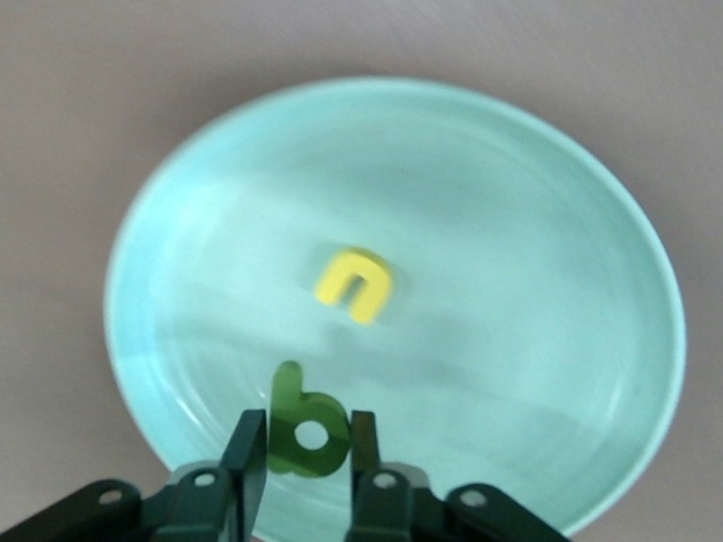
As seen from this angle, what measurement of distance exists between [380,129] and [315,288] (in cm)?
6.4

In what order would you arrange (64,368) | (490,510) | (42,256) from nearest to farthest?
(490,510), (42,256), (64,368)

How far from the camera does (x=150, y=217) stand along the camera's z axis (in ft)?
0.551

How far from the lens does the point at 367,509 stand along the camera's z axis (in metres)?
0.107

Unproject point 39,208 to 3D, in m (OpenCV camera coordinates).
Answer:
(-0.128, -0.025, 0.199)

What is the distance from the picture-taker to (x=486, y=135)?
0.518 ft

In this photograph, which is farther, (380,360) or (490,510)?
(380,360)

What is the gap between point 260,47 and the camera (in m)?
0.168

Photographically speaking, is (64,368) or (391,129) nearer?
(391,129)

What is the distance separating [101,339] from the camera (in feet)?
0.727

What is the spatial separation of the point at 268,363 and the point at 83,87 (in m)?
0.123

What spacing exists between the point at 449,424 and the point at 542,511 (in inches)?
1.93

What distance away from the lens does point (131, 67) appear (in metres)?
0.174

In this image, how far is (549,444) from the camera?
206 millimetres

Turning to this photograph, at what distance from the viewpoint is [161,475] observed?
248mm

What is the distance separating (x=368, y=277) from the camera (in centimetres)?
18.7

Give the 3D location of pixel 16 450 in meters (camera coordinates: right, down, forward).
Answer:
(-0.172, 0.090, 0.253)

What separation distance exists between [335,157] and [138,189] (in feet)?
0.260

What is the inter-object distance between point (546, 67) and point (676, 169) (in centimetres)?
5.4

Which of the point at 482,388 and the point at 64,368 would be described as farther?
the point at 64,368

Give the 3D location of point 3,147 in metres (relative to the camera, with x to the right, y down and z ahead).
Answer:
(-0.137, -0.047, 0.191)

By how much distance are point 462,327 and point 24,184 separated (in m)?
0.178

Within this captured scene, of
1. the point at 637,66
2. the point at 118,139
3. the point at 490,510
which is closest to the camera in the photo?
the point at 490,510
